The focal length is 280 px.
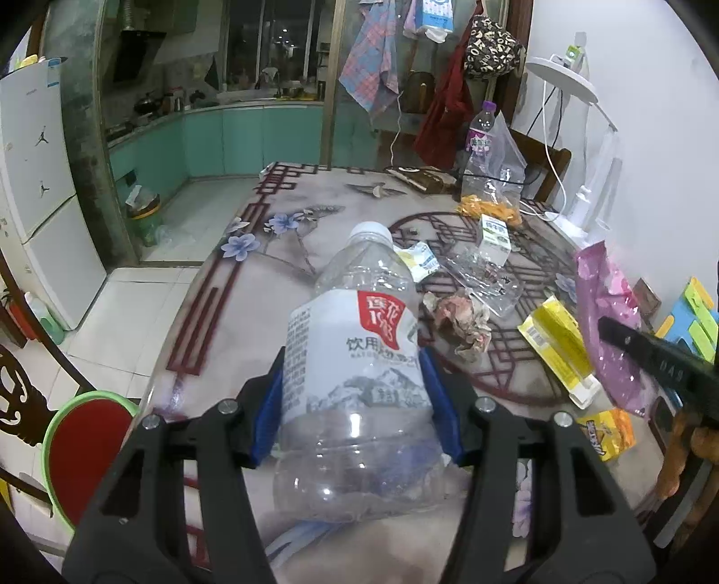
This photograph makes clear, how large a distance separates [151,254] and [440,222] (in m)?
1.782

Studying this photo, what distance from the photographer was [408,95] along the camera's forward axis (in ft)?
2.966

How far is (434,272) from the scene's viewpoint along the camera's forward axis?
0.386 meters

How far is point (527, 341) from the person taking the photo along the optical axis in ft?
0.993

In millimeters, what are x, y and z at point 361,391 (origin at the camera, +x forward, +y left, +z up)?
(80, -1, -34)

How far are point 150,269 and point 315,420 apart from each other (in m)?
1.794

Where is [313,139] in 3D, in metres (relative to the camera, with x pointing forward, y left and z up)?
(2.284, 0.410, 1.315)

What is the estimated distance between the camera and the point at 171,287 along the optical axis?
127.0 centimetres

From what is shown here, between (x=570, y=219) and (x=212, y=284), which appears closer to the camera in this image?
(x=212, y=284)

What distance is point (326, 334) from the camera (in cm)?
9.5

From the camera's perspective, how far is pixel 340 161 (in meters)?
1.174

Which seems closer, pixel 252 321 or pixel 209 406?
pixel 209 406

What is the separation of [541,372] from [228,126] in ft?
9.080

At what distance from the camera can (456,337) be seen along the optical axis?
28.3 centimetres

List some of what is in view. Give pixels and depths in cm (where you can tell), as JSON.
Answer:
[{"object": "green bin", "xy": [144, 216], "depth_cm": 136.3}, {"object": "red stool", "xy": [86, 445]}, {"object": "empty clear water bottle", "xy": [360, 360]}, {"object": "table", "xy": [216, 315], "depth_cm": 28.2}]

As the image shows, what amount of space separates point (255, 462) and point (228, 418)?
1.6cm

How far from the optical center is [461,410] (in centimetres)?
7.5

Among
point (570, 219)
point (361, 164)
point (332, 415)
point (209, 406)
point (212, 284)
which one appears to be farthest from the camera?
point (361, 164)
